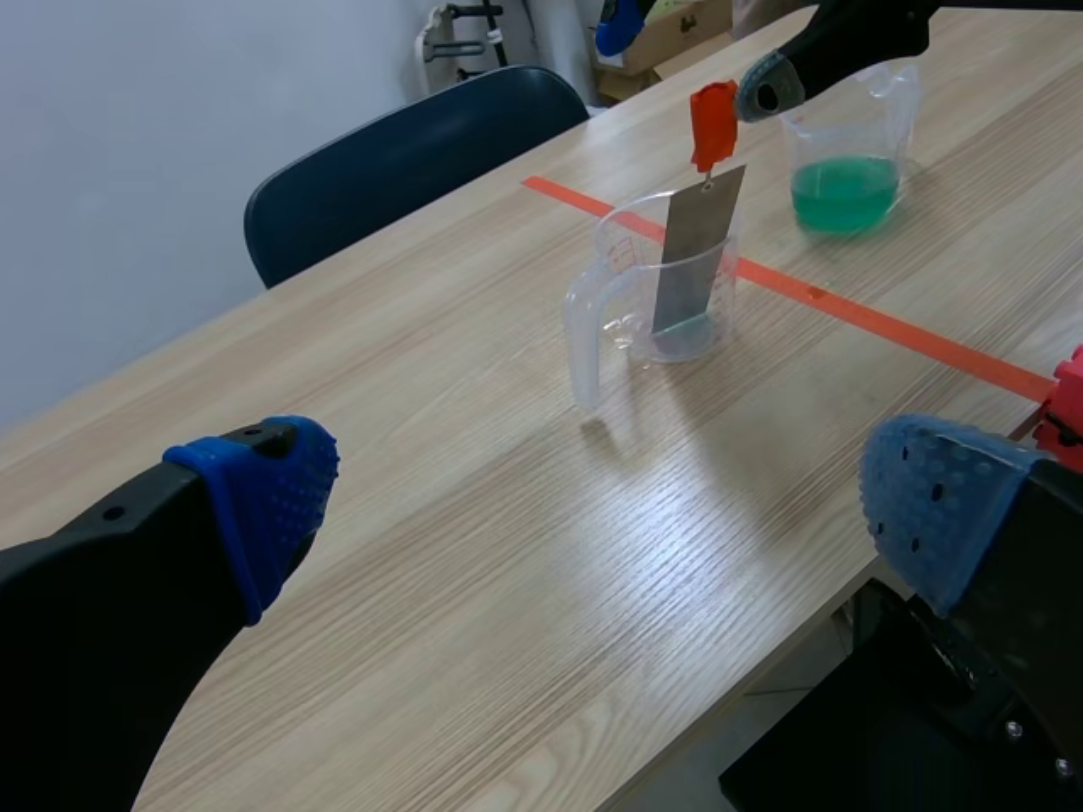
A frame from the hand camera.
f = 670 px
Q: Check whether the width of the green liquid is under 17 centimetres.
A: yes
Q: Which has more distance from the camera: the orange-red tag at (713, 102) or the strip?
A: the strip
